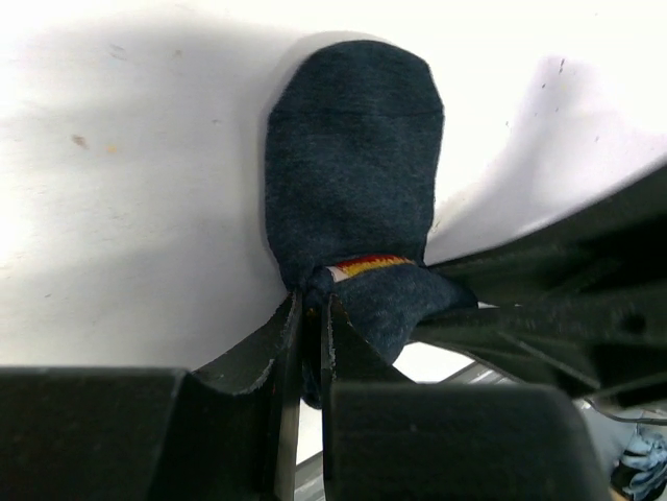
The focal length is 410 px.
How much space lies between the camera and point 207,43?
0.371 feet

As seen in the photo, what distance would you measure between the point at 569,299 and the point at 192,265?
131mm

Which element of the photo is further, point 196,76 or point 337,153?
point 337,153

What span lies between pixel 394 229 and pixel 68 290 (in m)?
0.116

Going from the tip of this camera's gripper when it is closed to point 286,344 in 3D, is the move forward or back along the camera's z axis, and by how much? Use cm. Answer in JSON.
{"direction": "back", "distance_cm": 5.5}

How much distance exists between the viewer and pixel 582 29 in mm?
209

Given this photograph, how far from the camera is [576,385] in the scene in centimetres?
16.8

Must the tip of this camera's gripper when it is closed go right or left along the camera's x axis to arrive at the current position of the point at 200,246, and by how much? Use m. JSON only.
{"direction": "left", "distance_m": 0.037}

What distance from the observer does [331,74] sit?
135mm

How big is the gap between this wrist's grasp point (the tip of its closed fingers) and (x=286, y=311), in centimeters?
3.0

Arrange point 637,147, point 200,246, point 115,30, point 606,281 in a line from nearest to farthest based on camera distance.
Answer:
point 115,30 < point 200,246 < point 606,281 < point 637,147

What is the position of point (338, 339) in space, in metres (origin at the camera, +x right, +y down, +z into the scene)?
(0.001, 0.021, 0.098)

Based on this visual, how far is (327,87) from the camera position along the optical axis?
0.136 m

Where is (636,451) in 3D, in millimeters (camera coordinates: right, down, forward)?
(551, 359, 731)

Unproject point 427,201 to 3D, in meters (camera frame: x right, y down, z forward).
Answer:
(0.042, -0.023, 0.180)

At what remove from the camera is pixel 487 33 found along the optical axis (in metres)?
0.172

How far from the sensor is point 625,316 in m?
0.130

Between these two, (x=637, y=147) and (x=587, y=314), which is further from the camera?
(x=637, y=147)

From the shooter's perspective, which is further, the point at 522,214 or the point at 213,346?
the point at 522,214

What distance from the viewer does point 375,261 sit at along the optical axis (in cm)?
16.5

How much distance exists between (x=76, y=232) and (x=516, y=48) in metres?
0.194

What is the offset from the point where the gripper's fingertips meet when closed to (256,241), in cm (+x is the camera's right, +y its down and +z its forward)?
(-2.1, -2.2, -0.4)

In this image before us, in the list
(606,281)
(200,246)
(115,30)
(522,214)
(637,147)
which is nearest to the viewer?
(115,30)

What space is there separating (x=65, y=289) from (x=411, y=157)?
0.128m

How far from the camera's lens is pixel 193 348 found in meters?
0.146

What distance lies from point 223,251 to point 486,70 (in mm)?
139

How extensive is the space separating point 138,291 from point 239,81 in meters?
0.072
